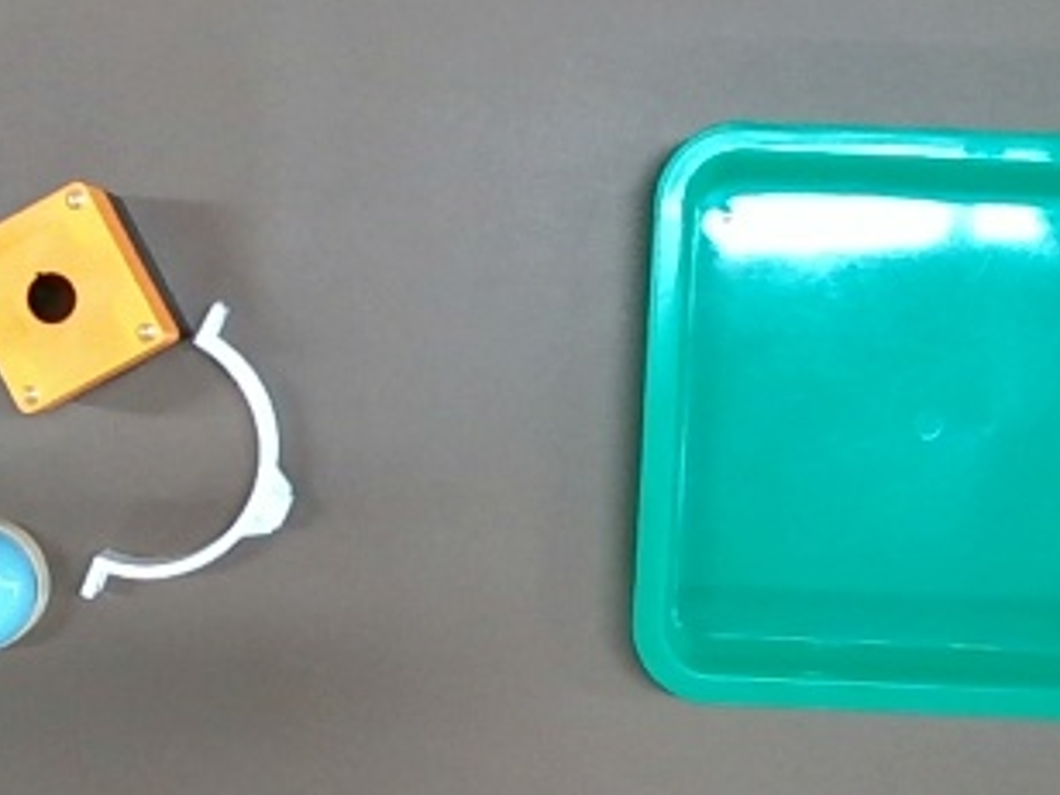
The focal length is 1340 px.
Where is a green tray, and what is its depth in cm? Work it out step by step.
Location: (700, 628)
Edges: (1004, 713), (1030, 139)
Apparent size = sqrt((1030 - 1004)^2 + (713 - 139)^2) = 575 px
Actual size ≈ 26.0 cm
Depth = focal length * actual size / apparent size = 1340 * 26.0 / 575 = 60.6 cm
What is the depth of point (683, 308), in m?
0.602
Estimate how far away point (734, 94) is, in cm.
61.4
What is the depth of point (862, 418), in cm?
62.5
